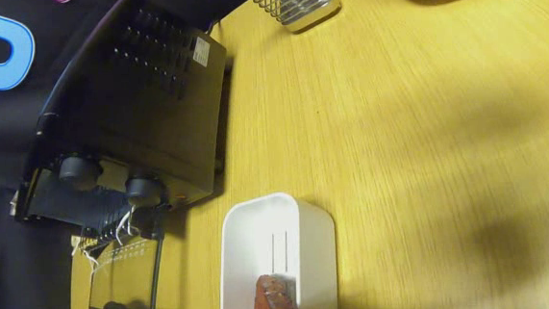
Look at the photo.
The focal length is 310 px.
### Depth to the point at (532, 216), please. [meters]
That's 0.126 m.

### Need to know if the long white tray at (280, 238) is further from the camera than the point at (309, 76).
no

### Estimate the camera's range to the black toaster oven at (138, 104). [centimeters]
Roughly 27.4 cm from the viewpoint.

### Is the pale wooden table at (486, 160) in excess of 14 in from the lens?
no

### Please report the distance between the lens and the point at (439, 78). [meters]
I'd estimate 0.206 m.

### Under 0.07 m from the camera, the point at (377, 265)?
no

